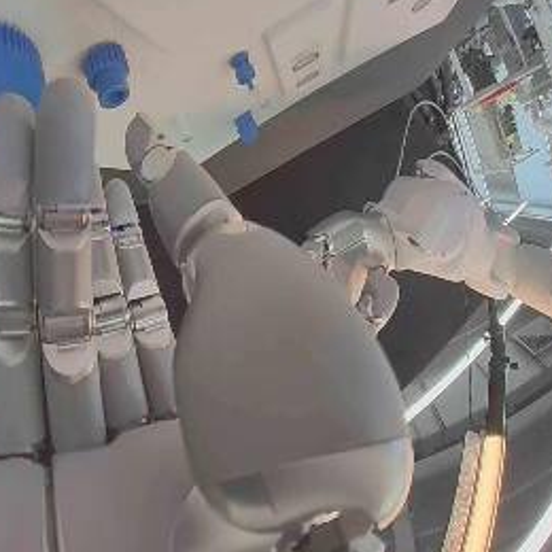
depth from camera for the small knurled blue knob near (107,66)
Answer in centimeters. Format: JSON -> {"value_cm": 10.2}
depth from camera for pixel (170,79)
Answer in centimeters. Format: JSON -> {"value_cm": 15.7}
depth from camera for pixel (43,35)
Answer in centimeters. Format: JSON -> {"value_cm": 7.1}
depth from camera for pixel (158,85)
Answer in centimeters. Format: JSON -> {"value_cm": 15.6}
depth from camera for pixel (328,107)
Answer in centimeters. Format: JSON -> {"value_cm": 42.2}
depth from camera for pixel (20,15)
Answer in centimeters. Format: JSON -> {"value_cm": 5.6}
